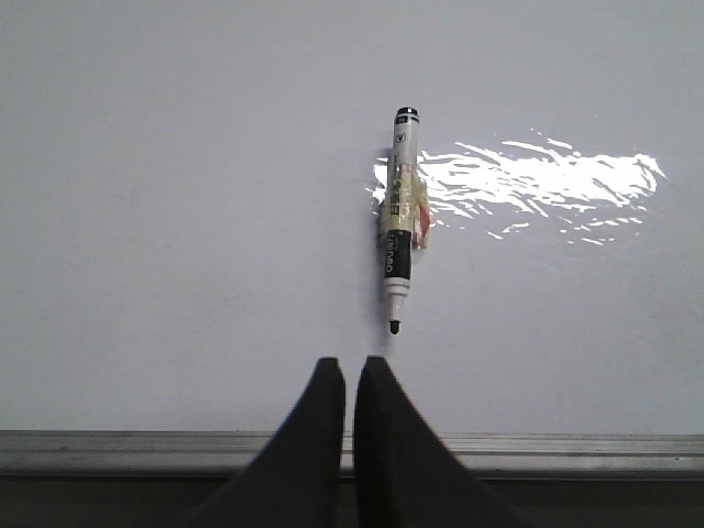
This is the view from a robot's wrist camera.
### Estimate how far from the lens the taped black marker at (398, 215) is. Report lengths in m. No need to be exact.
0.31

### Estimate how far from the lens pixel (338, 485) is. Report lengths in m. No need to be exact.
0.07

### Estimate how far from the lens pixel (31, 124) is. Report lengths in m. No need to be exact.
0.34

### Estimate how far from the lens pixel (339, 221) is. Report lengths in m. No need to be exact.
0.33

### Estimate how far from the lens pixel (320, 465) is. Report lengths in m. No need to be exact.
0.07

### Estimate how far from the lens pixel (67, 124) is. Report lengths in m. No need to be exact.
0.35

